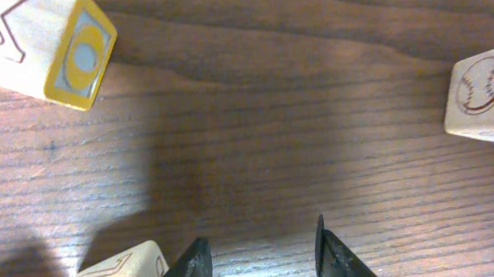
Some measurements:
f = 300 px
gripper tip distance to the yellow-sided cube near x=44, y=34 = 8.6 centimetres
